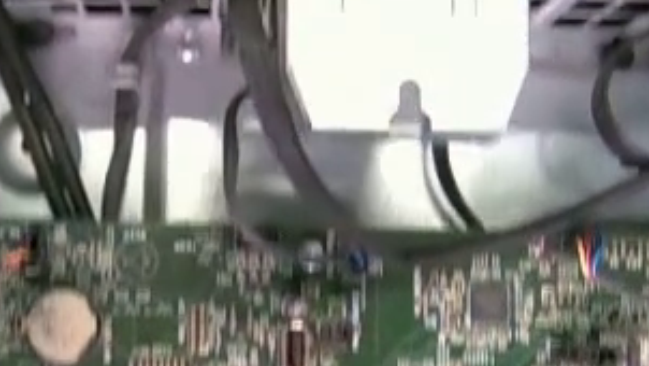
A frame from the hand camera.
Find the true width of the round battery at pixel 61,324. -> 2.1cm or so.
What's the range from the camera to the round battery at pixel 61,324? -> Depth: 24.0cm.
